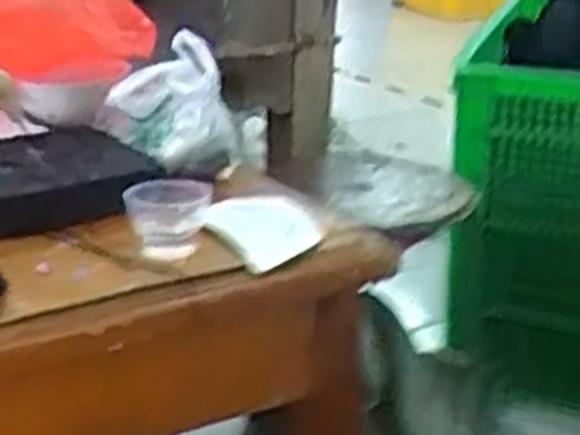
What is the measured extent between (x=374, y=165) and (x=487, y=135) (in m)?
0.268

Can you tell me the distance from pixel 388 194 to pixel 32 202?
56.2 cm

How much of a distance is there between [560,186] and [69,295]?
966 millimetres

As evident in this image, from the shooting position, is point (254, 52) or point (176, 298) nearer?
point (176, 298)

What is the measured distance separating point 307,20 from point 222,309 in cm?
87.0

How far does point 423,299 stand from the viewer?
5.344ft

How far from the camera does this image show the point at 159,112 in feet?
2.745

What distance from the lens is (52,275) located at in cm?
66.3

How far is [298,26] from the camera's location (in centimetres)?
149.7

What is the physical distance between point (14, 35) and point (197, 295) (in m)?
0.353

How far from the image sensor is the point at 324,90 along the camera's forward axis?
5.130ft

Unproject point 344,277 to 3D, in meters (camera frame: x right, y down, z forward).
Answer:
(0.038, 0.042, 0.742)

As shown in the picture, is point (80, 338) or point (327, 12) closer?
point (80, 338)

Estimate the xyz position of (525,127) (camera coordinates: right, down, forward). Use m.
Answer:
(0.330, -0.127, 1.477)

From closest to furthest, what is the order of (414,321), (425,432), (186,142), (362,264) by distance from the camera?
(362,264)
(186,142)
(425,432)
(414,321)

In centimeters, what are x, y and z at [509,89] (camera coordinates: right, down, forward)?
(29.6, -17.4, 142.0)

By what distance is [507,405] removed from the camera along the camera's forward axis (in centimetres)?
163.0

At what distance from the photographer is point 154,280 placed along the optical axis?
26.20 inches

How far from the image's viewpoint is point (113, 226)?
2.357 feet

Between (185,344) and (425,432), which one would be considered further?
(425,432)

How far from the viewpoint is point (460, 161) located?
5.138ft

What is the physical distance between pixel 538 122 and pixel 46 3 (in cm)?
80.4

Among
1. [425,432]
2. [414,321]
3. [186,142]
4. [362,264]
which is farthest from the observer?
[414,321]
